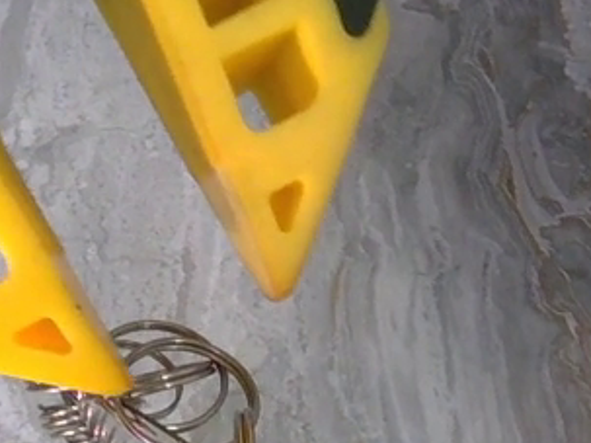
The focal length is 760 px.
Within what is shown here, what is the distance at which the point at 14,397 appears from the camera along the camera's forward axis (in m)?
0.266

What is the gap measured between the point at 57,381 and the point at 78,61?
0.813ft

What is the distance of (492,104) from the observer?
31.5 cm

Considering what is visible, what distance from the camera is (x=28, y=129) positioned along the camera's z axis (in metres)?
0.302

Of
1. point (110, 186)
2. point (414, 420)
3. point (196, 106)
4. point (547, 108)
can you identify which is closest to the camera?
point (196, 106)

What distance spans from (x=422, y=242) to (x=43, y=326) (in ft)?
0.722

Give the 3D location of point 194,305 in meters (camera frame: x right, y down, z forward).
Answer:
(-0.038, 0.031, 0.281)

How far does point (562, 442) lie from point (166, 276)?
6.05 inches

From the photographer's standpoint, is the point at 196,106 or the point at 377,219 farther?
the point at 377,219

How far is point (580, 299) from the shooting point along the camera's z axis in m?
0.289

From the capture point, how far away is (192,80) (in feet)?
0.280

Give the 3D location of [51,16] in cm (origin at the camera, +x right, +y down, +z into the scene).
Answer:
(-10.4, -8.7, 32.0)

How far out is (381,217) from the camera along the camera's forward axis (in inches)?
11.67

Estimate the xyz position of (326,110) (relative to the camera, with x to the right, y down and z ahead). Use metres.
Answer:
(0.004, -0.013, 0.093)

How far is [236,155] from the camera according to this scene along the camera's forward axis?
3.53 inches

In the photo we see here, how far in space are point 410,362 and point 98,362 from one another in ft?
0.663

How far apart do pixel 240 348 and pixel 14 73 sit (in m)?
0.148

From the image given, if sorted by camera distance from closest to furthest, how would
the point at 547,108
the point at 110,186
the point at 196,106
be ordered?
the point at 196,106, the point at 110,186, the point at 547,108

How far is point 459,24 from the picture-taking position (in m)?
0.327

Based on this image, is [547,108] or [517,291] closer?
[517,291]

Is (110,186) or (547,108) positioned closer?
(110,186)

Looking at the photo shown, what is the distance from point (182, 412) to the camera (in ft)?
0.879
